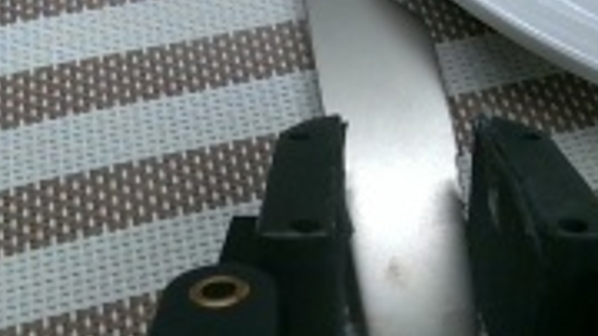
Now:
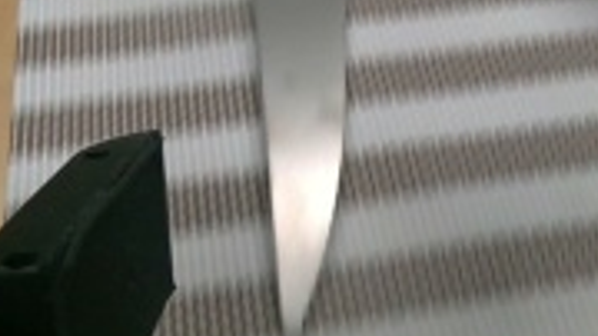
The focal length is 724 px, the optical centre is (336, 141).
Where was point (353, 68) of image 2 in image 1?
hidden
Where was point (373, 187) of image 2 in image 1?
out of view
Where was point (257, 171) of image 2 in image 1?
out of view
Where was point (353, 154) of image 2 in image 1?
out of view
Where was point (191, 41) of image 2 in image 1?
out of view
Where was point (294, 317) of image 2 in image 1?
out of view
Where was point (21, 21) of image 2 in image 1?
out of view
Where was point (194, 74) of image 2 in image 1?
out of view
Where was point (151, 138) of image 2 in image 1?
on the gripper
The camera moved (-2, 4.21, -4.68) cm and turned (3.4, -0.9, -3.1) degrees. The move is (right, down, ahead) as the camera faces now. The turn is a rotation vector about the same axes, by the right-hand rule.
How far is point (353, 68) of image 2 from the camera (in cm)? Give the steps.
Same point in image 1: hidden, so can't triangulate
Depth by eye: about 15.6 cm
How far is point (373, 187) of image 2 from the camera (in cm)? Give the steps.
Same point in image 1: out of view, so can't triangulate
Depth by eye: about 14.0 cm
